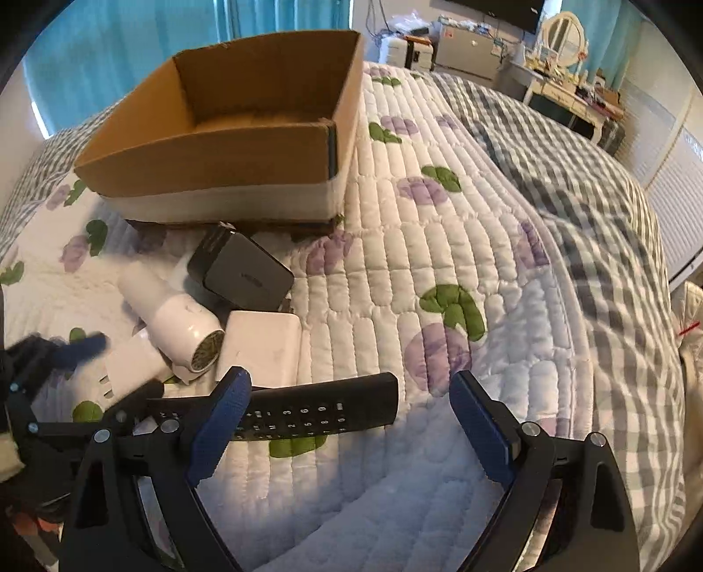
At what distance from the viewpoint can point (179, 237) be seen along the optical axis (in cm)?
21.3

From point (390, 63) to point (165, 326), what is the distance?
1.703 meters

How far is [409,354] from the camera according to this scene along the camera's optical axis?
0.163 meters

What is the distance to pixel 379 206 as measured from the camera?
209 mm

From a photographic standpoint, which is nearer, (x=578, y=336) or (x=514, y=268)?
(x=578, y=336)

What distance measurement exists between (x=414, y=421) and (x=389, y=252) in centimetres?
11.3

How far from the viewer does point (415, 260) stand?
17.9cm

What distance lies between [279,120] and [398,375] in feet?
0.942

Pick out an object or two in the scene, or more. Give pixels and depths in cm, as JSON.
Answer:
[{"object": "cardboard box", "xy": [229, 145], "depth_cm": 11.7}, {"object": "white block", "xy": [263, 347], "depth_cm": 15.5}, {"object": "black remote", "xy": [317, 409], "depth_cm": 13.3}, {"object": "quilted bed", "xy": [439, 246], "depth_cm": 17.8}, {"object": "black charger", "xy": [241, 273], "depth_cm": 16.0}]

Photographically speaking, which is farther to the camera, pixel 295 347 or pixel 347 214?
pixel 347 214

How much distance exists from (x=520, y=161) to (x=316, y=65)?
9.61 inches

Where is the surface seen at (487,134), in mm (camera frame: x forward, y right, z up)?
(271, 174, 205)

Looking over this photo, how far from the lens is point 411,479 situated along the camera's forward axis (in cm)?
9.4

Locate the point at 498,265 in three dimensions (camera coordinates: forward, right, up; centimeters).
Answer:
(16.0, 9.8, 2.0)

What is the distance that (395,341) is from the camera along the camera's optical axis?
16.7 centimetres

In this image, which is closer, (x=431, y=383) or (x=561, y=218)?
(x=431, y=383)

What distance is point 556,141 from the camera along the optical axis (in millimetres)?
248

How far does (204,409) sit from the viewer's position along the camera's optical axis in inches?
2.92
